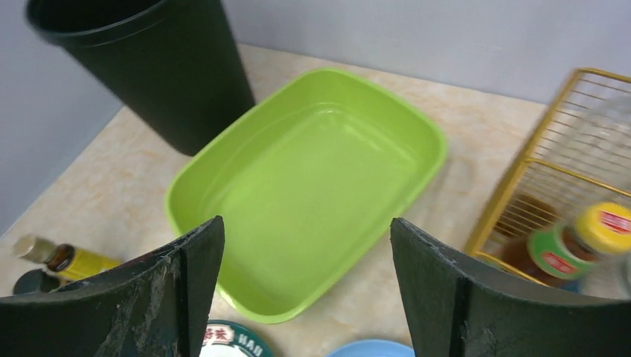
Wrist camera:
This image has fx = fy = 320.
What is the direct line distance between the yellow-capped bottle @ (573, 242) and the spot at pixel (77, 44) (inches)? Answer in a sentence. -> The real-world distance between the yellow-capped bottle @ (573, 242) and the spot at pixel (77, 44) is approximately 19.4 in.
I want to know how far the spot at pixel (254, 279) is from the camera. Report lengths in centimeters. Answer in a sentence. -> The range from the camera to the spot at pixel (254, 279) is 44.8 cm.
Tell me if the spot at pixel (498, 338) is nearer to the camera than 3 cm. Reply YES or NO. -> NO
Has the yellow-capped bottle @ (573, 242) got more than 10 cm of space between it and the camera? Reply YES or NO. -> YES
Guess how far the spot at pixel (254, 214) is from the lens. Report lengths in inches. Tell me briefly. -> The spot at pixel (254, 214) sits 19.8 in from the camera.
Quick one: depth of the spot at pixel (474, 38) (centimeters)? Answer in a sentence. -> The estimated depth of the spot at pixel (474, 38) from the camera is 48.8 cm.
